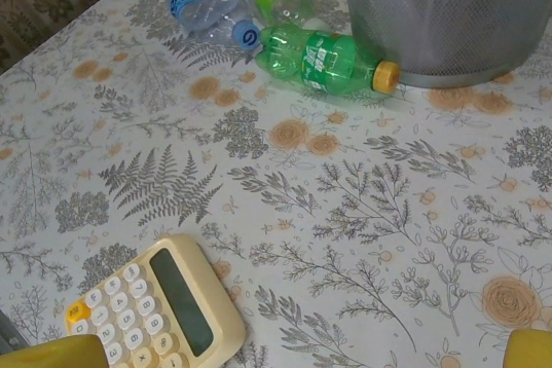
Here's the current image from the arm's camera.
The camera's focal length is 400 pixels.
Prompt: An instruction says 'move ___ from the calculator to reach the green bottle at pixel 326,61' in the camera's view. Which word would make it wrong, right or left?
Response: left

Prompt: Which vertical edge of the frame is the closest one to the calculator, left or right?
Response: left

